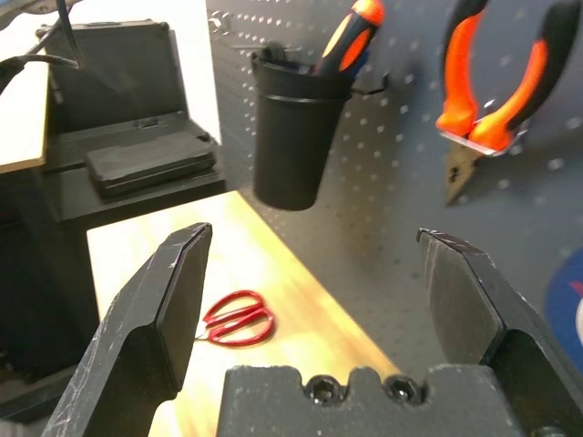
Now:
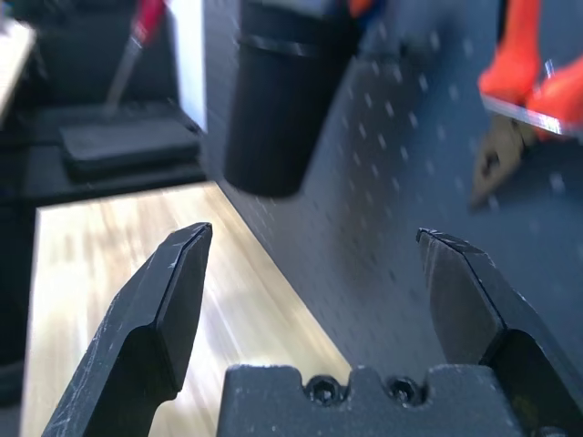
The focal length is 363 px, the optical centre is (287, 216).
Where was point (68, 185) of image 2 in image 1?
[101, 203]
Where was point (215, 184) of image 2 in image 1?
[236, 192]
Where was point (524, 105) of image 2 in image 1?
[467, 137]
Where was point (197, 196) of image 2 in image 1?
[221, 205]
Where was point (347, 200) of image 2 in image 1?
[354, 202]
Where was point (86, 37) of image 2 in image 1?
[97, 63]
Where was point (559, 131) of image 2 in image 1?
[492, 153]
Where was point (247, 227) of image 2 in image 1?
[269, 228]
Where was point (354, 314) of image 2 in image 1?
[369, 295]
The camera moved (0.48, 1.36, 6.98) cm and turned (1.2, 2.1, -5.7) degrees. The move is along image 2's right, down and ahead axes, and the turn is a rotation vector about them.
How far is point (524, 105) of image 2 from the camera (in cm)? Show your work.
In image 1: (467, 137)
Lens distortion: small
Corrected for the turn = (467, 137) rotated by (-1.2, -2.1, 5.7) degrees = (456, 163)
Shift in x = 456 - 524 = -68 px
Pixels from centre = 456 - 287 = 169 px
Depth = (focal length * move right - pixels from centre * move ahead) / shift = (363 * 0.48 - 169 * 6.98) / (-68) = (174.24 - 1179.62) / (-68) = -1005.38 / (-68) = 14.8 cm
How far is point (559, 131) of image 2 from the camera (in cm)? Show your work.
In image 1: (492, 153)
Lens distortion: small
Corrected for the turn = (492, 153) rotated by (-1.2, -2.1, 5.7) degrees = (479, 181)
Shift in x = 479 - 559 = -80 px
Pixels from centre = 479 - 287 = 192 px
Depth = (focal length * move right - pixels from centre * move ahead) / shift = (363 * 0.48 - 192 * 6.98) / (-80) = (174.24 - 1340.16) / (-80) = -1165.92 / (-80) = 14.6 cm
